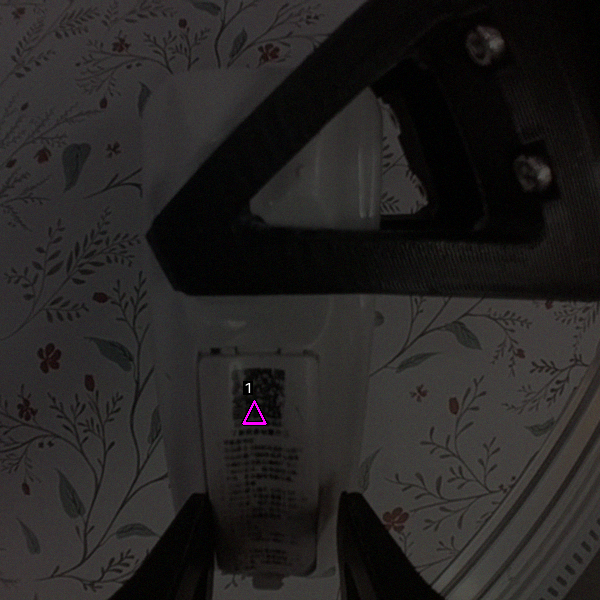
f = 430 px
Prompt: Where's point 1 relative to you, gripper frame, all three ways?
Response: Left by 0.2 inches; up by 1.2 inches; forward by 0.2 inches

